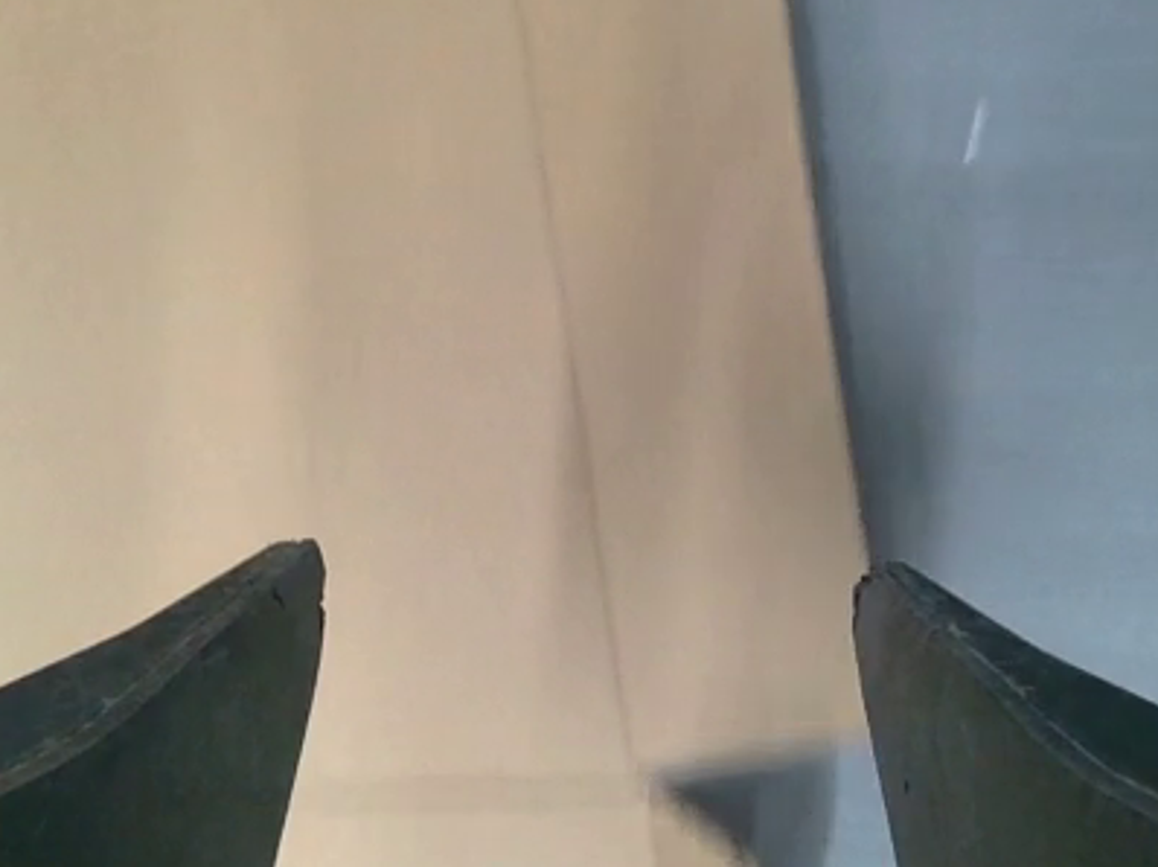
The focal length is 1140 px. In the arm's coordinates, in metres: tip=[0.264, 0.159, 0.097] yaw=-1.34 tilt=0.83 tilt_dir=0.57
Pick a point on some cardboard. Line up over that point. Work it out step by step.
Cardboard: at (178, 181)
Where the gripper would land: (737, 488)
Offset right in the picture ≈ -0.132 m
Offset up in the picture ≈ 0.065 m
Picture right, in the arm's axes = (cos(yaw), sin(yaw)) = (cos(-1.34), sin(-1.34)) = (0.229, -0.973)
Picture up, in the arm's axes = (-sin(yaw), cos(yaw)) = (0.973, 0.229)
Move = offset right × picture right + offset up × picture up = -0.132 × (0.229, -0.973) + 0.065 × (0.973, 0.229) = (0.033, 0.143) m
New position = tip + move = (0.264, 0.159) + (0.033, 0.143) = (0.297, 0.302) m
Distance to move = √(0.033² + 0.143²) = 0.147 m
Lined up to begin with (within 0.02 m)? 0.147 ≥ 0.02, so no
